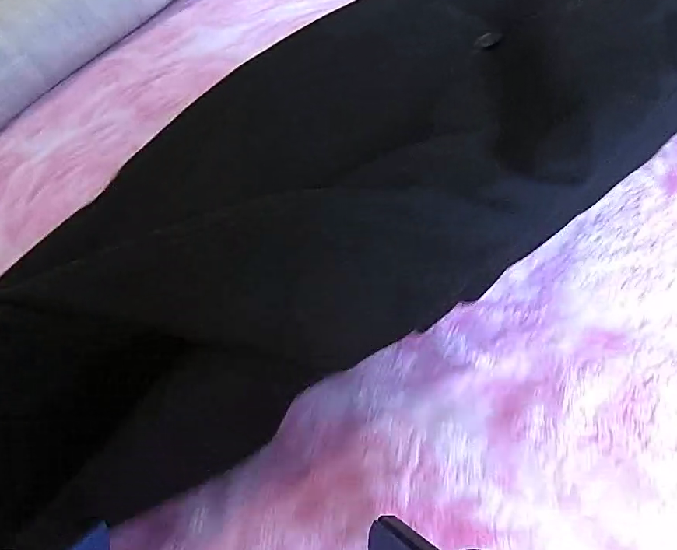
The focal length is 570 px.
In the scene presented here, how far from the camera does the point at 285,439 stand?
0.749 ft

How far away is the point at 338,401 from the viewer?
23.3cm

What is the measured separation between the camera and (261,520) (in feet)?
0.679

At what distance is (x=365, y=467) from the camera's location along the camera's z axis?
0.212 meters

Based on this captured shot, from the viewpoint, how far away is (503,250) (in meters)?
0.246

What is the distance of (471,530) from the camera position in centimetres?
18.3

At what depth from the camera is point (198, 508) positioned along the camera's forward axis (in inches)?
8.53

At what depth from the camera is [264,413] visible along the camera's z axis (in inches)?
8.69

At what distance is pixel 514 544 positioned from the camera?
175 mm
